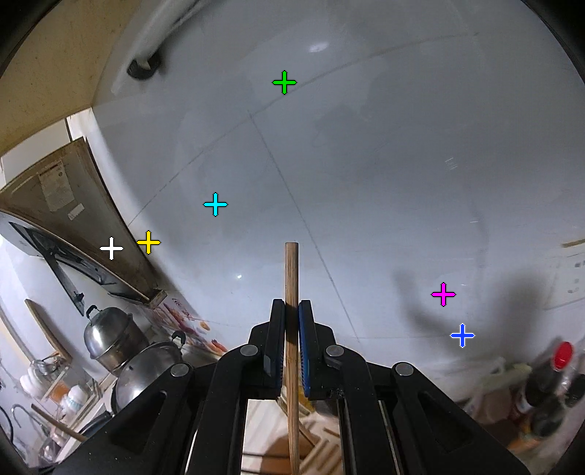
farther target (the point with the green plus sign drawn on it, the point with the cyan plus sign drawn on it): The point with the cyan plus sign drawn on it
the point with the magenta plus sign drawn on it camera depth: 0.176m
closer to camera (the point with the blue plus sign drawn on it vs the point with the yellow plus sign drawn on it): The point with the blue plus sign drawn on it
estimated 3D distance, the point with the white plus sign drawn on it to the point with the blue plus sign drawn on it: 0.601m
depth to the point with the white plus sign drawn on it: 0.359m
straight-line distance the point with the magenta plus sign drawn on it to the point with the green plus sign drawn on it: 0.227m
